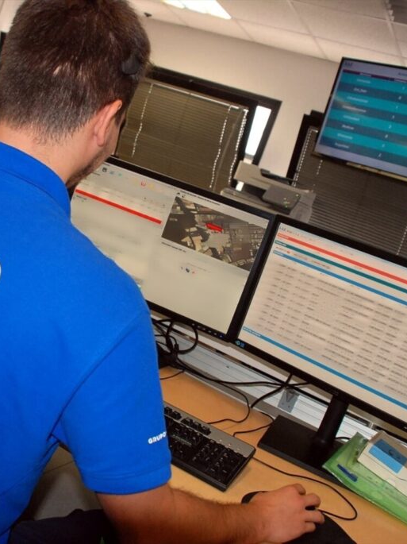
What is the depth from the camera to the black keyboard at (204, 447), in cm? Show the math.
Opposite edges: (164, 414), (252, 458)
True size parallel to the image plane ≈ 19.3 cm
Size in the image = √((252 - 164)² + (458 - 414)²) = 98 px
Focal length ≈ 580 px
Distance from the camera = focal length · true size / size in the image = 580 · 19.3 / 98 = 114.2 cm
